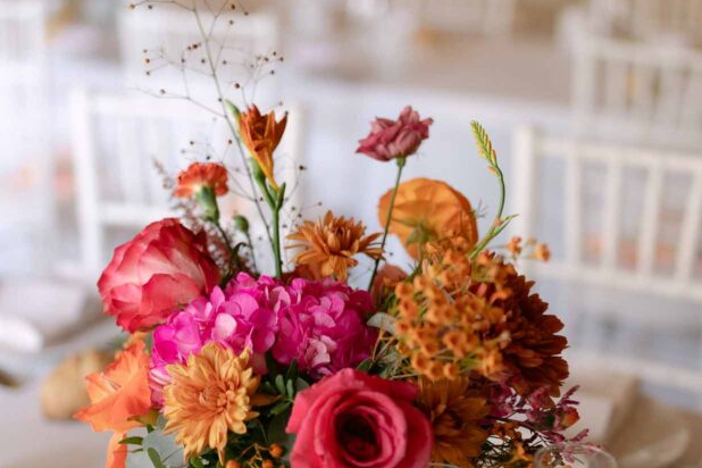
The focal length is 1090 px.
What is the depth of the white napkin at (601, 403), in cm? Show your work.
Endpoints: (605, 370), (605, 446)
Actual size ≈ 8.9 cm
Size in pixels = 446 - 370 = 76 px
Depth = focal length · actual size / size in pixels = 1090 · 8.9 / 76 = 127.6 cm
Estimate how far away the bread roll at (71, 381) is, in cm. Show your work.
Endpoints: (90, 348), (51, 421)
Actual size ≈ 9.7 cm
Size in pixels = √((90 - 51)² + (421 - 348)²) = 83 px
Depth = focal length · actual size / size in pixels = 1090 · 9.7 / 83 = 127.4 cm
